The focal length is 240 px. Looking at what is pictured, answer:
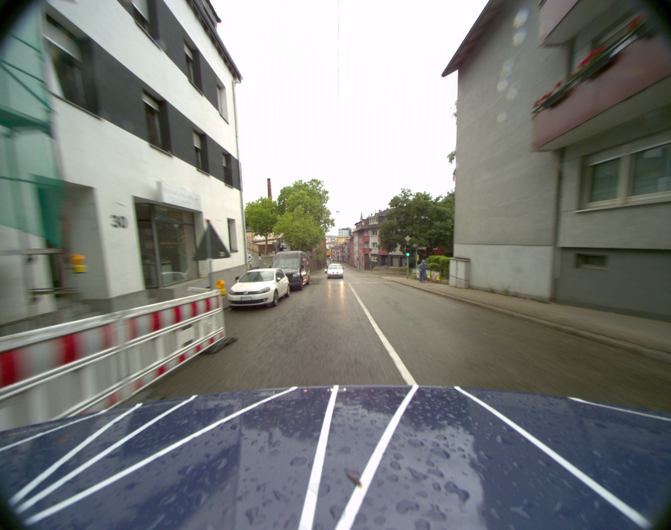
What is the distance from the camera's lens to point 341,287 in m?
15.8

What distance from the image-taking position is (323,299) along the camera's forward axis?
11202 millimetres

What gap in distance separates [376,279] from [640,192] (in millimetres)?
17072

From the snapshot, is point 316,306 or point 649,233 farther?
point 316,306

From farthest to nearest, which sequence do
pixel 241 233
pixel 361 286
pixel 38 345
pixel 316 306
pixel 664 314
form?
pixel 361 286 → pixel 241 233 → pixel 316 306 → pixel 664 314 → pixel 38 345

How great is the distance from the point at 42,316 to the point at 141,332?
3.24 metres

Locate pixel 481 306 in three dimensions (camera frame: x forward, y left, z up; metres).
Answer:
(7.94, -4.87, -1.31)

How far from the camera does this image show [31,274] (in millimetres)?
4189

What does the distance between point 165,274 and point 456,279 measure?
13340 millimetres

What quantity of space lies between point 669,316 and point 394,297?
24.0 feet

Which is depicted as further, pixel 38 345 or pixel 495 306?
pixel 495 306

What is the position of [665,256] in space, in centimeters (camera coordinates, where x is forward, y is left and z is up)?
(468, -653, 22)

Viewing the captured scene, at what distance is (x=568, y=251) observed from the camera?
664 cm

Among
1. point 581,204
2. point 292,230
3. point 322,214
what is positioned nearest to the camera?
point 581,204

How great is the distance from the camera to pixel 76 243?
208 inches

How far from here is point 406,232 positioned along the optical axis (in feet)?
132

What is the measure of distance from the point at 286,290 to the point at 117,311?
19.9 ft

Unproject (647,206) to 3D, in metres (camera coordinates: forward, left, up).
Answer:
(5.03, -6.63, 1.30)

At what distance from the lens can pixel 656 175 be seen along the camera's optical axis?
16.0 ft

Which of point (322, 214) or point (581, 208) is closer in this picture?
point (581, 208)

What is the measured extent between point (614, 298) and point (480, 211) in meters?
5.83

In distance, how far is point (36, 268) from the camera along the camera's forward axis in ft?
13.9

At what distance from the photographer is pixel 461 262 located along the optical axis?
464 inches
